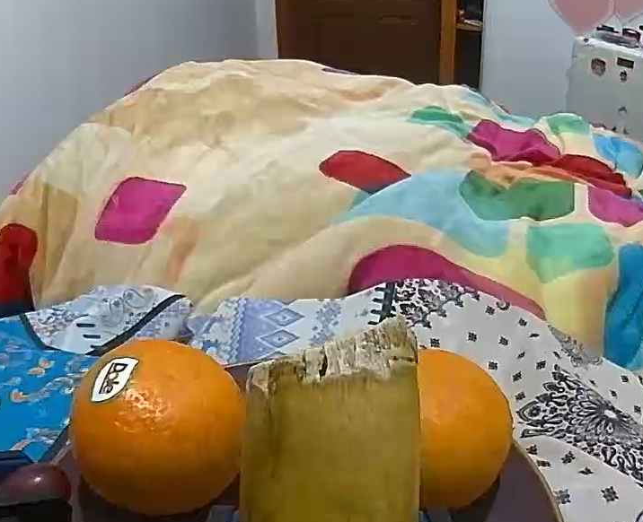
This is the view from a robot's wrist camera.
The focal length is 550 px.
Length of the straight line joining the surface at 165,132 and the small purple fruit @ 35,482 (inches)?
21.7 inches
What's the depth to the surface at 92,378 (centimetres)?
17.6 centimetres
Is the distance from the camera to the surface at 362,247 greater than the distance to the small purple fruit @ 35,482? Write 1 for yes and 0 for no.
1
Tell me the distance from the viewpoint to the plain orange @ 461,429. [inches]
6.6 inches
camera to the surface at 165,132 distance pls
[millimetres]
643 millimetres
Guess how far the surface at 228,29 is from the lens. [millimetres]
2364 millimetres
